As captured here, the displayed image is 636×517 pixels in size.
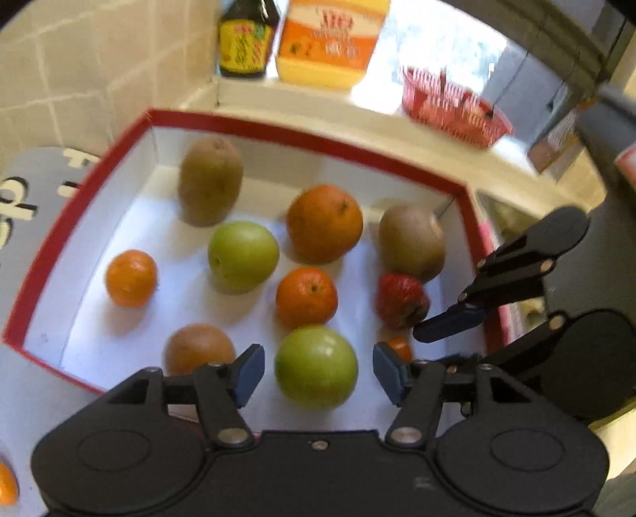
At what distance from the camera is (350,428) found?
0.589 feet

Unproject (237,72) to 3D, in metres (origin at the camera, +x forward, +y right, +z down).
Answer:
(0.356, -0.122, -0.310)

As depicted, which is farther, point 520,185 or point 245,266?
point 520,185

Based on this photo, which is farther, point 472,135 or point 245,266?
point 472,135

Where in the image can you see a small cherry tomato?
(400, 348)

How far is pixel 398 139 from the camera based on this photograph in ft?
1.431

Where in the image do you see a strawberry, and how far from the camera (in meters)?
[402,300], 0.200 meters

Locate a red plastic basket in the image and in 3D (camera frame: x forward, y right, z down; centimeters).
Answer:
(453, 105), at (36.0, 20.5, -26.2)

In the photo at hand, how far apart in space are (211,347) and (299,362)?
5.1 cm

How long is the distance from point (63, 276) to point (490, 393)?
238mm

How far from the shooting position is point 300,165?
0.249 m

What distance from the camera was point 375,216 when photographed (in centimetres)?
27.9

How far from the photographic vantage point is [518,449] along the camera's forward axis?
0.151 ft

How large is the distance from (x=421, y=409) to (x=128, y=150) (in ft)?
0.861

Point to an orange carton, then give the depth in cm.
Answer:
(329, 40), 31.9 cm

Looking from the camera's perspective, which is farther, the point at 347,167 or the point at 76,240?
the point at 347,167

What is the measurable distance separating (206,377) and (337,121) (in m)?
0.440

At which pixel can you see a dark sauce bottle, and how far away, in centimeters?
(247, 35), 30.0 centimeters

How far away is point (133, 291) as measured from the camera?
16.5 cm

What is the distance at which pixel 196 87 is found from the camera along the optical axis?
1.050 ft

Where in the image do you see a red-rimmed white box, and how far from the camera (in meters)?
[278,133], 0.222 meters

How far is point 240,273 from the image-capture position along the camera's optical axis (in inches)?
7.18

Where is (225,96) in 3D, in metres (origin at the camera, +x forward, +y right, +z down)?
(0.382, -0.144, -0.283)
